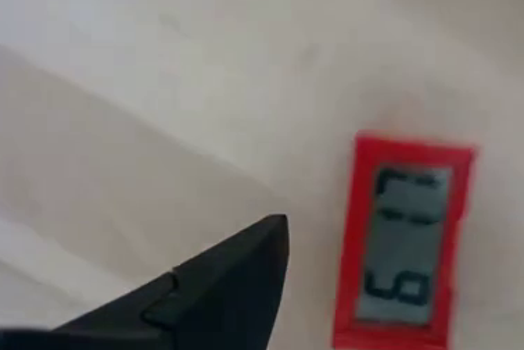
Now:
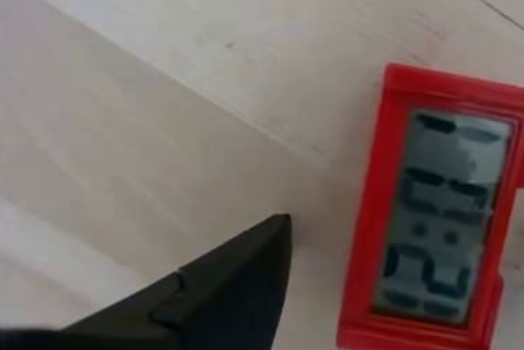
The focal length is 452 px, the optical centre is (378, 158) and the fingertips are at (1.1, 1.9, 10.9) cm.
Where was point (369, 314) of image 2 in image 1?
[355, 322]
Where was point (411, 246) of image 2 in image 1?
[383, 268]
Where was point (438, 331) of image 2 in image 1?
[408, 331]
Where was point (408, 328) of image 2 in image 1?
[385, 331]
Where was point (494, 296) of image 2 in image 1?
[447, 303]
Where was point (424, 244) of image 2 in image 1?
[393, 266]
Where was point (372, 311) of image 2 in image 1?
[357, 319]
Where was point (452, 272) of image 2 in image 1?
[415, 286]
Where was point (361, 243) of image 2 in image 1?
[341, 266]
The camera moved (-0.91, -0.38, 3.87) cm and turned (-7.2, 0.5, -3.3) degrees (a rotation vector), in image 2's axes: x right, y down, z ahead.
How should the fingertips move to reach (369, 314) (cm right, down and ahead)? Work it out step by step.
Match in image 1: (355, 322)
Lens distortion: small
Without the rotation = (355, 322) rotated by (7.2, -0.5, 3.3) degrees = (344, 259)
Parallax in y = 259 - 314 = -55 px
Pixels from centre = 259 - 158 = 101 px
Depth = (focal length * move down - pixels from centre * move ahead) / parallax = (452 * (-0.38) - 101 * 3.87) / (-55) = (-171.76 - 390.87) / (-55) = -562.63 / (-55) = 10.2 cm
Right of the camera = (x - centre x) * depth / focal length = (369 - 378) * 10.2 / 452 = -0.2 cm
Down from the camera = (y - centre y) * depth / focal length = (314 - 158) * 10.2 / 452 = 3.5 cm
Offset = (right, down, depth) - fingertips = (-0.2, 3.5, 10.2) - (1.1, 1.9, 10.9) = (-1.3, 1.6, -0.7) cm
Is that point where the fingertips would close? maybe
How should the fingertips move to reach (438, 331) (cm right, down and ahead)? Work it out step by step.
Match in image 1: (408, 331)
Lens distortion: small
Without the rotation = (408, 331) rotated by (7.2, -0.5, 3.3) degrees = (395, 270)
Parallax in y = 270 - 331 = -61 px
Pixels from centre = 270 - 158 = 112 px
Depth = (focal length * move down - pixels from centre * move ahead) / parallax = (452 * (-0.38) - 112 * 3.87) / (-61) = (-171.76 - 433.44) / (-61) = -605.2 / (-61) = 9.9 cm
Right of the camera = (x - centre x) * depth / focal length = (438 - 378) * 9.9 / 452 = 1.3 cm
Down from the camera = (y - centre y) * depth / focal length = (331 - 158) * 9.9 / 452 = 3.8 cm
Offset = (right, down, depth) - fingertips = (1.3, 3.8, 9.9) - (1.1, 1.9, 10.9) = (0.2, 1.9, -1.0) cm
Is that point where the fingertips would close? maybe
